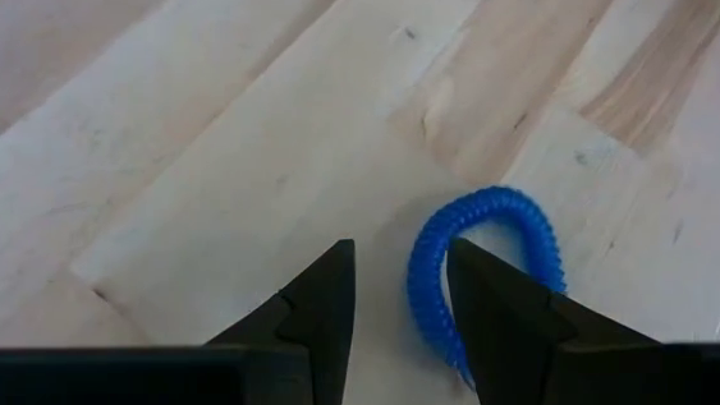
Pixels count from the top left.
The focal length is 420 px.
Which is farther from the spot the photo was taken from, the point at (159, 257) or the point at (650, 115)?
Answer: point at (650, 115)
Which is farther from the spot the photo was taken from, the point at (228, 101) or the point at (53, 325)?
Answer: point at (228, 101)
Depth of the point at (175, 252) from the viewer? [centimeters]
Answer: 12.2
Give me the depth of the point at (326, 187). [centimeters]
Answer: 13.1
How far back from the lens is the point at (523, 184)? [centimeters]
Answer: 13.7
